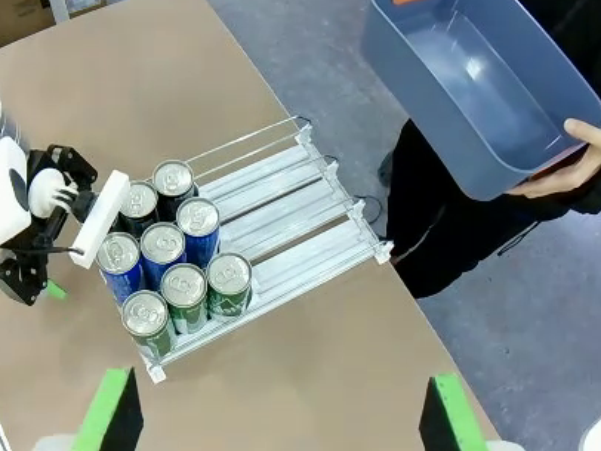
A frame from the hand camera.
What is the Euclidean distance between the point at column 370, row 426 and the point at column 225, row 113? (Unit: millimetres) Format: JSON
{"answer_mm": 530}
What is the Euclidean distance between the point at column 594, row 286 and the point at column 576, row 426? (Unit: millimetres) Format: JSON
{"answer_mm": 565}
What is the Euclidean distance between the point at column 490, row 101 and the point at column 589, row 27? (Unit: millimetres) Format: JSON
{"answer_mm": 174}
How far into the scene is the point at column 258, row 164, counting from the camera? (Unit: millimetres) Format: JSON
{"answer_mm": 811}
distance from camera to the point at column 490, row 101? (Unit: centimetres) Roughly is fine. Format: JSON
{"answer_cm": 66}
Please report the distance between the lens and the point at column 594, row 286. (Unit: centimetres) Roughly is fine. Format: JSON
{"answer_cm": 189}
